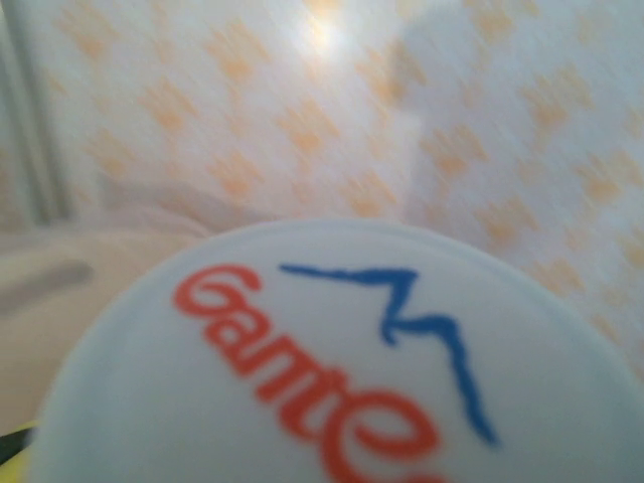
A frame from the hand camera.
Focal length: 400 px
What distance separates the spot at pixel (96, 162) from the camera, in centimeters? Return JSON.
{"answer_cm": 44.1}
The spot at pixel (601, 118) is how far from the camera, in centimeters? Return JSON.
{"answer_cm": 34.2}
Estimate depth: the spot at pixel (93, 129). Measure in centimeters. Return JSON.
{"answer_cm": 42.1}
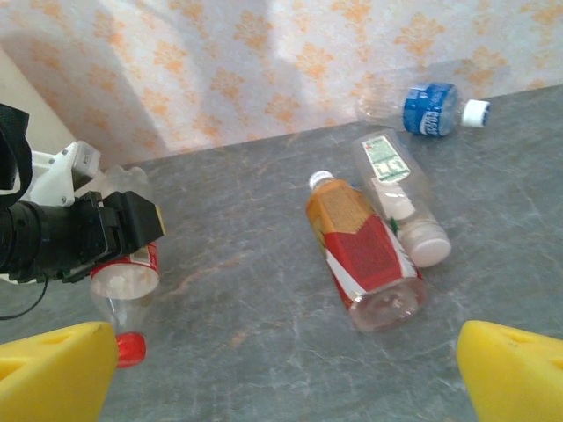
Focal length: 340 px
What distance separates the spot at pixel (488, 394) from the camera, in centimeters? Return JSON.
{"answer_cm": 8.1}
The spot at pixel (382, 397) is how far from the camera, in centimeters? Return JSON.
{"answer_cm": 26.6}
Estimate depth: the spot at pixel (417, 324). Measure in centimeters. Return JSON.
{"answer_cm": 29.4}
